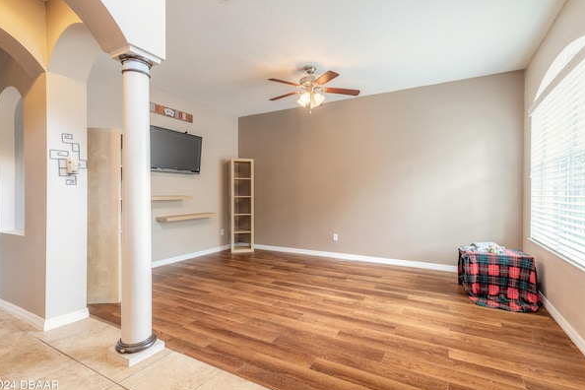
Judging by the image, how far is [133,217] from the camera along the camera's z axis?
1.88 metres

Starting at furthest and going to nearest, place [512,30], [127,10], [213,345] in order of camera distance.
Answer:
[512,30], [213,345], [127,10]

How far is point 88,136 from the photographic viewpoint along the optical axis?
2885 millimetres

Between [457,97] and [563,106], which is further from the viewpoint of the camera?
[457,97]

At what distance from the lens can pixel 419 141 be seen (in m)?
4.24

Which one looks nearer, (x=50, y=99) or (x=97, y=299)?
(x=50, y=99)

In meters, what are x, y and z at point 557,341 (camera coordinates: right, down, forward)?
(2.10, 1.16, 2.14)

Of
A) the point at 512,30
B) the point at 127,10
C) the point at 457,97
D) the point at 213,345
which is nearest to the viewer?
the point at 127,10

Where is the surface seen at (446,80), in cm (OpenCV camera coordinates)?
(226, -168, 396)

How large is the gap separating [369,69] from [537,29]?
1.67 m

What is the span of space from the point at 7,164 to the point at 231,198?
10.0ft

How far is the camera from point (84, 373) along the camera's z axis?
1.78 m

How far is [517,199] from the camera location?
3663 mm

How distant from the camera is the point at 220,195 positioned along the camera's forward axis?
5517 millimetres

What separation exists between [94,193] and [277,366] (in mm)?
2565

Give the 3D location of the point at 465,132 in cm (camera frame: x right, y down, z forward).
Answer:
(252, -91, 394)

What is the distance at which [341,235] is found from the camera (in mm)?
4869

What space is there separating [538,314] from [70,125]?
4.64 m

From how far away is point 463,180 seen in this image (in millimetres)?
3963

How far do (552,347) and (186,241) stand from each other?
15.6 ft

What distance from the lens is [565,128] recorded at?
243 cm

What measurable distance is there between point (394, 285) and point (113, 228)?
3360 millimetres

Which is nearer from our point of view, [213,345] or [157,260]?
[213,345]
